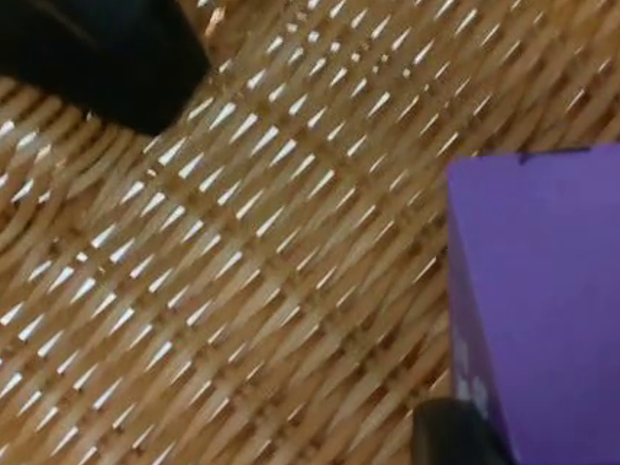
How far away does the purple block at (577, 312) sit from the point where this was shot?
0.116 meters
Can you tell how far the spot at (543, 161) is from the camera?
0.127 meters
Is the spot at (584, 213) or the spot at (480, 455) the nearer one?
the spot at (480, 455)
Between the spot at (61, 67) and the spot at (423, 446), which is nearer the lens?
the spot at (423, 446)
Depth reading at the spot at (191, 57)?
0.180 meters
Can you tell if the spot at (112, 209) is more than 0.51 meters away from the camera? Write 1 for yes and 0 for no.
0
